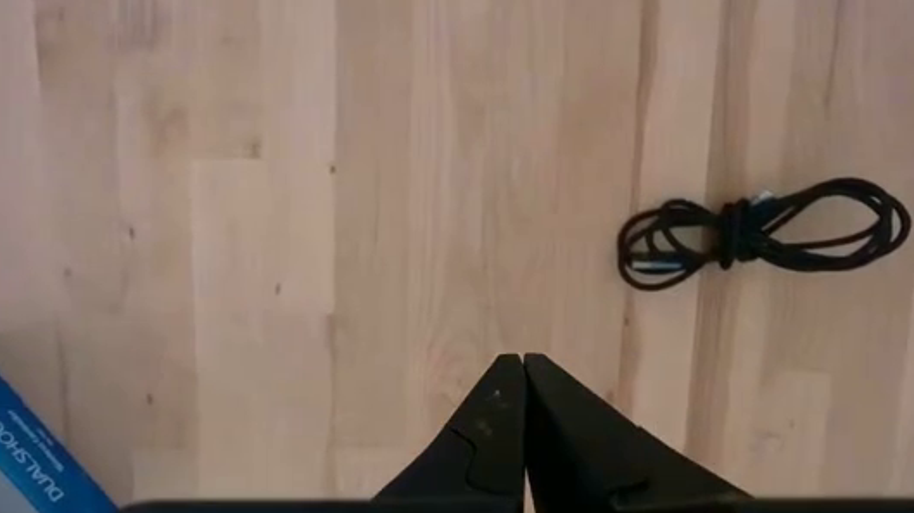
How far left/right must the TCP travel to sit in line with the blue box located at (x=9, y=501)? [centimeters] 26.4 cm to the left
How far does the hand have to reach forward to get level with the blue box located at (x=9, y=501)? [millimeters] around 147 mm
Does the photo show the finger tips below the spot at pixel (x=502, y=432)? no
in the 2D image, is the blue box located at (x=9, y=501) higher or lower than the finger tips lower
